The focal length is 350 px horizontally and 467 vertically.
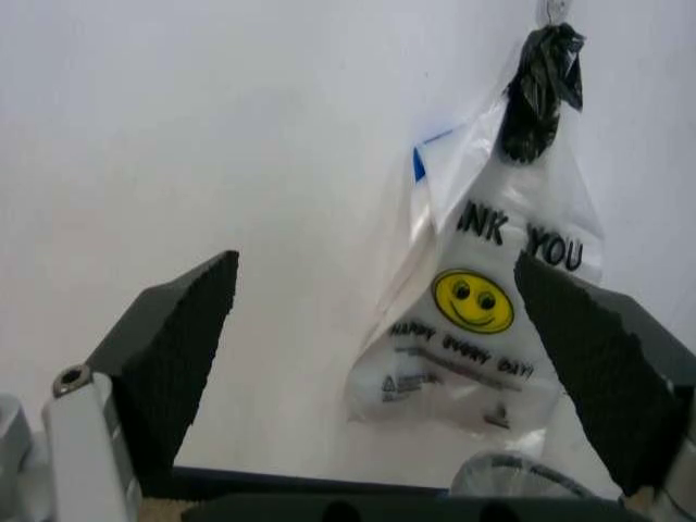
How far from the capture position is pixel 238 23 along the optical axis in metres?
0.369

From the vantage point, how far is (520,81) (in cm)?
40.5

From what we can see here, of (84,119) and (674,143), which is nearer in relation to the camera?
(84,119)

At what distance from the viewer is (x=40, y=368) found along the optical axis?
467 millimetres

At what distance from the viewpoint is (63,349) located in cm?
46.3

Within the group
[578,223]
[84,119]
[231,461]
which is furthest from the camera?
[231,461]

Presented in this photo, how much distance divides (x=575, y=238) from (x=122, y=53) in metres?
0.564

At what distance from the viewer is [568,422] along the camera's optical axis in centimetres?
63.5

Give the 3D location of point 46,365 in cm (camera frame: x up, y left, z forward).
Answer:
(-10.3, 40.0, 46.8)

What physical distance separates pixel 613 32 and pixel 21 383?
828 millimetres

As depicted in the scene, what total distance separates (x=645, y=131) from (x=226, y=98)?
539 millimetres

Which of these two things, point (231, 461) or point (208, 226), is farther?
point (231, 461)

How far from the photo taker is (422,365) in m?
0.535

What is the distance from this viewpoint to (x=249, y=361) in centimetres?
50.7

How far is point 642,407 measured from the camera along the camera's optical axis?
0.075 m

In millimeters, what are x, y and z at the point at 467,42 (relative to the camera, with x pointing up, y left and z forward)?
(191, -141, 405)

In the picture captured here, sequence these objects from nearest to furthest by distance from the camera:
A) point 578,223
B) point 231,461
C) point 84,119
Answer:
point 84,119, point 578,223, point 231,461

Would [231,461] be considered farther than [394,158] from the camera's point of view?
Yes

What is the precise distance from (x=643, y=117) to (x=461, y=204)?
0.290 m

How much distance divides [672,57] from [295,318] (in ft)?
1.786

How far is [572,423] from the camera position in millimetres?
635

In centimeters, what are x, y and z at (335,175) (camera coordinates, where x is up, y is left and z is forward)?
(8.1, 1.2, 43.5)

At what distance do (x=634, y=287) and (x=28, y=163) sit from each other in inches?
32.68
